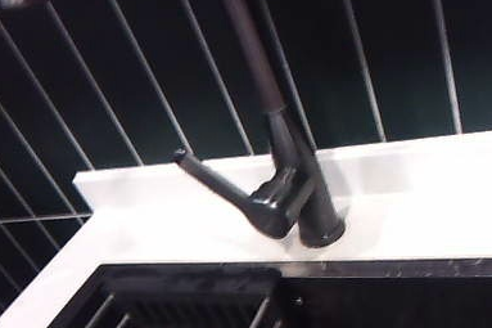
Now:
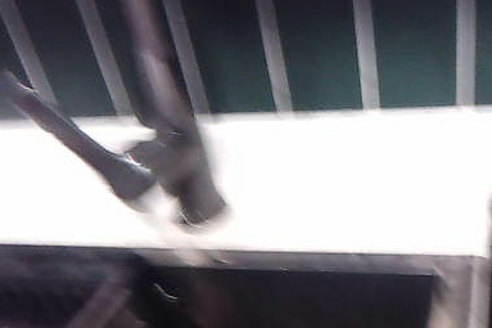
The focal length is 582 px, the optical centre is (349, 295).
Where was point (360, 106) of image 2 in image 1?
[451, 131]
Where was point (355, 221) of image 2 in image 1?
[452, 231]
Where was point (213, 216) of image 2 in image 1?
[332, 233]
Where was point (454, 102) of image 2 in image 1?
out of view
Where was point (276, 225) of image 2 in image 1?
[385, 238]
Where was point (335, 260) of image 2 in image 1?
[438, 270]
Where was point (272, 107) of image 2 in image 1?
[376, 138]
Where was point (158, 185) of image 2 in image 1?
[291, 218]
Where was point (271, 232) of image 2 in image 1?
[381, 244]
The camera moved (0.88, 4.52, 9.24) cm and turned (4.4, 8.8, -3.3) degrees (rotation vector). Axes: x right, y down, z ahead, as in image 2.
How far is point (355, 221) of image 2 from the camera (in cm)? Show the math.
Match in image 1: (452, 231)
Lens distortion: small
Corrected for the turn = (452, 231) rotated by (-4.4, -8.8, 3.3) degrees = (363, 280)
Parallax in y = 280 − 221 = 59 px
Pixels from centre = 280 − 295 = -15 px
Depth = (focal length × move down − pixels from centre × move ahead) / parallax = (582 × 4.52 − (-15) × 9.24) / 59 = (2630.64 − (-138.6)) / 59 = 2769.24 / 59 = 46.9 cm
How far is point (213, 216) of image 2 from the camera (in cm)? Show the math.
Match in image 1: (332, 233)
Lens distortion: small
Corrected for the turn = (332, 233) rotated by (-4.4, -8.8, 3.3) degrees = (244, 274)
Parallax in y = 274 − 216 = 58 px
Pixels from centre = 274 − 295 = -21 px
Depth = (focal length × move down − pixels from centre × move ahead) / parallax = (582 × 4.52 − (-21) × 9.24) / 58 = (2630.64 − (-194.04)) / 58 = 2824.68 / 58 = 48.7 cm
